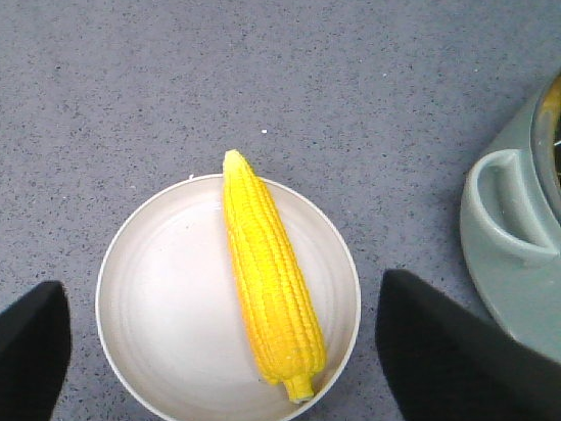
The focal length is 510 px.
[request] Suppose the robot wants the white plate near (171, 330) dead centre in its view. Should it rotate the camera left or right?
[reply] Left.
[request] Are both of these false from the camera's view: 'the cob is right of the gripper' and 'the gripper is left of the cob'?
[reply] No.
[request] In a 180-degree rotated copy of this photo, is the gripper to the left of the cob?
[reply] No.
